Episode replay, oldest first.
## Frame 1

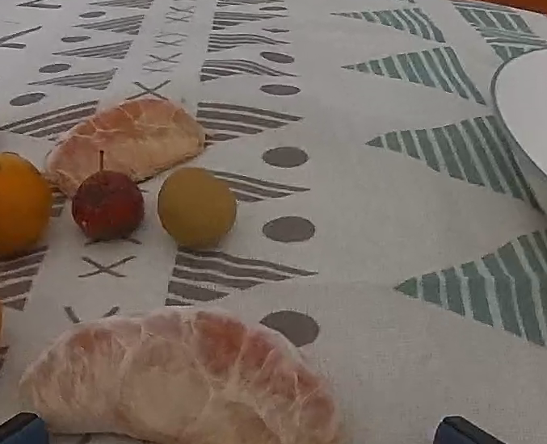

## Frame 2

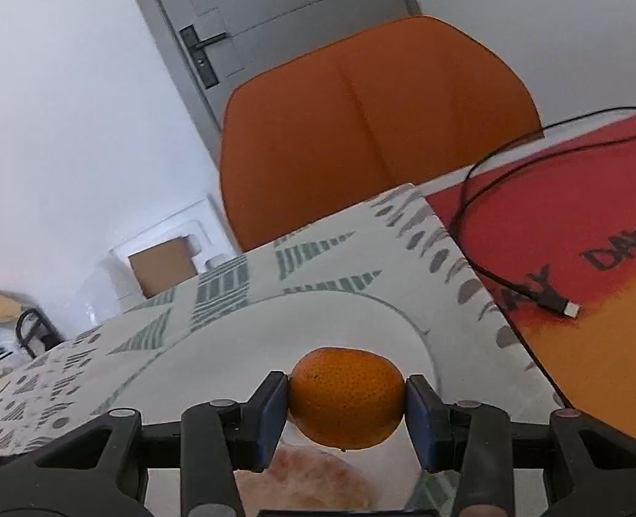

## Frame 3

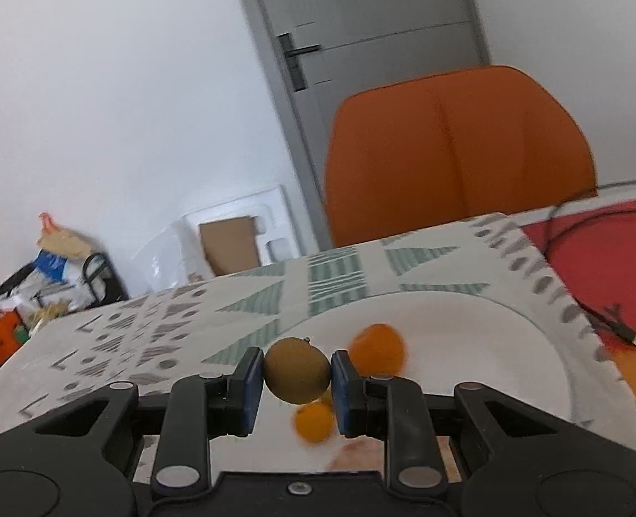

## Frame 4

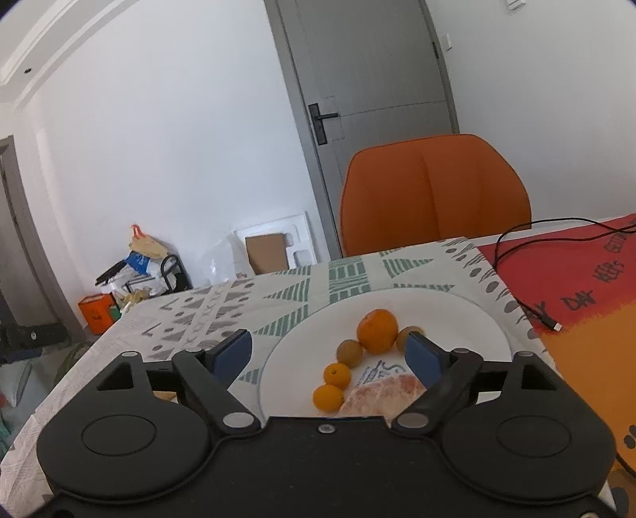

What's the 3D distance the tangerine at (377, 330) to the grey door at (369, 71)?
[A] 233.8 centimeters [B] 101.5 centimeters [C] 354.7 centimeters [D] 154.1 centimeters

D

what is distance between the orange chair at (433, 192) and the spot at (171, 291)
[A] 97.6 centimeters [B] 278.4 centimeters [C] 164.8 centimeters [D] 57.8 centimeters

C

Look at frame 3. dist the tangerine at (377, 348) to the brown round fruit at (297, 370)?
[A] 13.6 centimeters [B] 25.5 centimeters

A

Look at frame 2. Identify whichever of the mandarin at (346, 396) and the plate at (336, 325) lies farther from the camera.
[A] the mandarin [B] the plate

B

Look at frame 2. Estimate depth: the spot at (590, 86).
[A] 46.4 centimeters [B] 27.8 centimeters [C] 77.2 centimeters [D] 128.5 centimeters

C

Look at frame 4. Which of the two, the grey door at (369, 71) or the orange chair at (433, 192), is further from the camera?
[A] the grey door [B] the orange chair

A

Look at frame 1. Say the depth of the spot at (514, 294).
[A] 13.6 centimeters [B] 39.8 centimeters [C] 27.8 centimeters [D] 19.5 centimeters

D

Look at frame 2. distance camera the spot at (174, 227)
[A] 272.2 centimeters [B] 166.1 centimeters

B

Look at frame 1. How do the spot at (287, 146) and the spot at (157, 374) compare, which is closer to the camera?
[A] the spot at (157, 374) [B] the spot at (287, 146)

A

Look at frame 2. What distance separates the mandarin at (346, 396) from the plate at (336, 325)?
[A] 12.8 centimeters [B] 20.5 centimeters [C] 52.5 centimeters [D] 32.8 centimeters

A

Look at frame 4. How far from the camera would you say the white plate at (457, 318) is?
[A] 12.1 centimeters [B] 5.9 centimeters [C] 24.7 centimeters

C

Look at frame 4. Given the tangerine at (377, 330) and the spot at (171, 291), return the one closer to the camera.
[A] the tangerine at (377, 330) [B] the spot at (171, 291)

A

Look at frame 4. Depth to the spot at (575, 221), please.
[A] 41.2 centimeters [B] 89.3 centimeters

A

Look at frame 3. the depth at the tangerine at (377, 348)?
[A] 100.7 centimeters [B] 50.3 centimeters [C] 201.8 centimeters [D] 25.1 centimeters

D

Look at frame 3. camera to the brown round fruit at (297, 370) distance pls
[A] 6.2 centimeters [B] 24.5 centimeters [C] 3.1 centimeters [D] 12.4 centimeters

D

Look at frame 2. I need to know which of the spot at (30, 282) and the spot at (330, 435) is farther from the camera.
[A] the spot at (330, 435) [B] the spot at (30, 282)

B

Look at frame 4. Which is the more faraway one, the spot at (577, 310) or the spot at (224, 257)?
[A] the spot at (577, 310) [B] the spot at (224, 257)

B

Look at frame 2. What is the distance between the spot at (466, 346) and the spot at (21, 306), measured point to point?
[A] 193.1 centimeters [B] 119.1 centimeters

A

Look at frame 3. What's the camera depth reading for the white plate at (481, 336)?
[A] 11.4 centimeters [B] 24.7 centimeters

B

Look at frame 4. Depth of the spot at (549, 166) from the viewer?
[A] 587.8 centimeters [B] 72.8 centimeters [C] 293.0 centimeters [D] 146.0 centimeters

B

